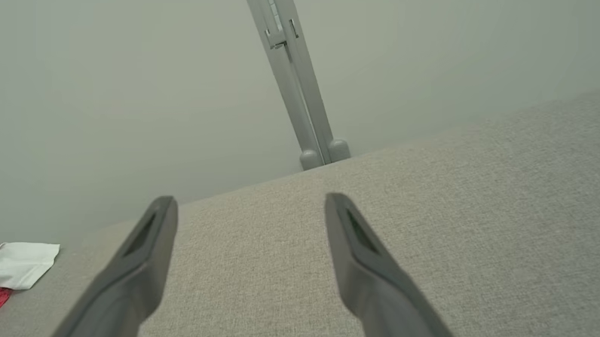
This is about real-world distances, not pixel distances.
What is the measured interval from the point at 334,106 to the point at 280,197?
34.8 cm

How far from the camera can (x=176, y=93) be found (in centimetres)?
69.6

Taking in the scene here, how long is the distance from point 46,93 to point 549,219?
2.661 ft

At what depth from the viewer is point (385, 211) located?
355 mm

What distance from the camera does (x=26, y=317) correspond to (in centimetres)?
37.4

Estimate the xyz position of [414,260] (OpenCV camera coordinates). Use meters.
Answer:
(0.086, 0.070, 0.299)

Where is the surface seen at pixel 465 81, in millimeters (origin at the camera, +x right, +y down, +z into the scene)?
(290, -155, 716)

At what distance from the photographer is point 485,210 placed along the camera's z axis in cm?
32.5

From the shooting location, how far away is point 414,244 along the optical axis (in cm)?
31.3

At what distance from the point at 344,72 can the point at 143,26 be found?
37.2cm

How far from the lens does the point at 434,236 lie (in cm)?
31.5

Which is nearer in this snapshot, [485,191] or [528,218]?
[528,218]

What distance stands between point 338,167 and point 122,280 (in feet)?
1.307

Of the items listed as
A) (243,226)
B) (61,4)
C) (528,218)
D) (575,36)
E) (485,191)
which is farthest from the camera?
(575,36)

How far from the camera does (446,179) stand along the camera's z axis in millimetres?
373

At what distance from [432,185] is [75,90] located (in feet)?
2.194

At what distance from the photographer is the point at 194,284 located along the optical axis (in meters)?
0.341

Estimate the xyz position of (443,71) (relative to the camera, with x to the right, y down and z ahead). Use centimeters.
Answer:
(25.0, -17.0, 70.6)

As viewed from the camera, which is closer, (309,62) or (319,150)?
(309,62)

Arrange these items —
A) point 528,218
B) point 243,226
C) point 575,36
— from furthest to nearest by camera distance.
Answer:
point 575,36 > point 243,226 > point 528,218

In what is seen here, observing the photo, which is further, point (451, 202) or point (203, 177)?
point (203, 177)

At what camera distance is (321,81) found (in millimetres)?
707

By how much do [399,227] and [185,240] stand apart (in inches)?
9.13
